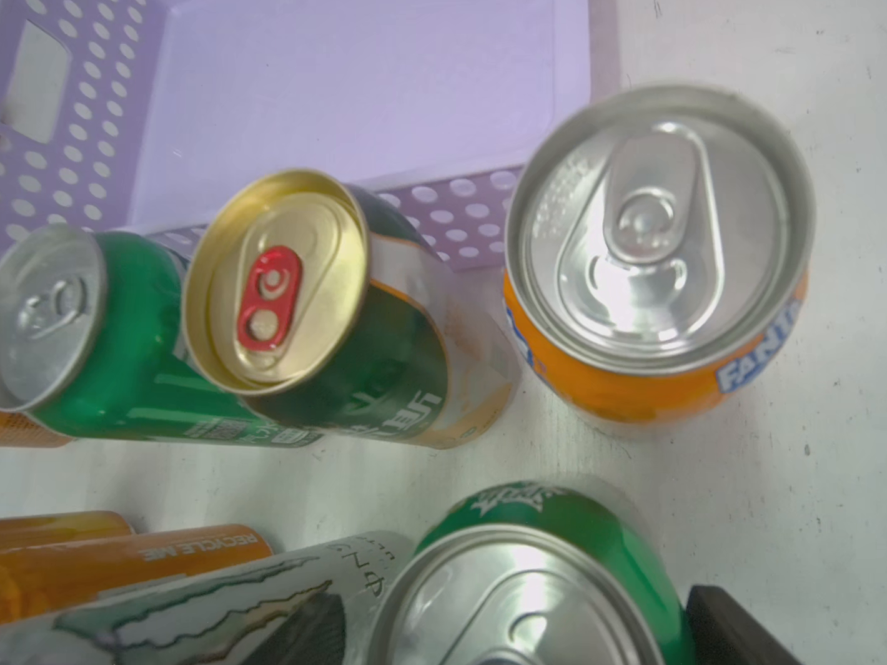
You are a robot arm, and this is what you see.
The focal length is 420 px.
left/right shift for the green can seen at (535, 628)	Right 0.7 cm
camera depth of the green can seen at (535, 628)	7.2 cm
